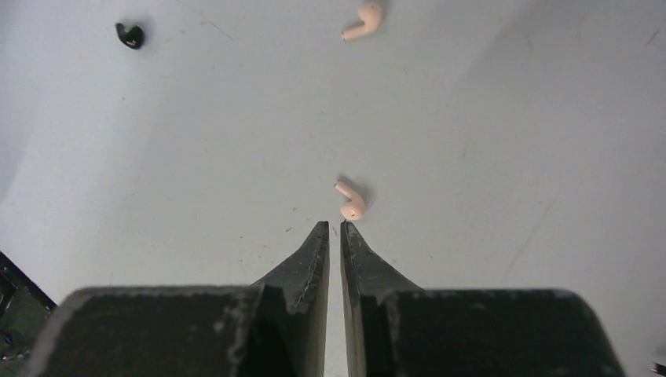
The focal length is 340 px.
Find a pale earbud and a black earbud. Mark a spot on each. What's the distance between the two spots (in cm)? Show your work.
Pale earbud: at (353, 210), depth ≈ 24.8 cm
Black earbud: at (130, 37), depth ≈ 27.0 cm
Gap in the image plane ≈ 22.5 cm
Depth gap = 27.0 - 24.8 = 2.2 cm
Straight-line distance = √(gap in the image plane² + depth gap²) = √(22.5² + 2.2²) = 22.6 cm
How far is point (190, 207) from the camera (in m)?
0.284
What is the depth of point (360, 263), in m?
0.096
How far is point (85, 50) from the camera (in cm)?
29.0
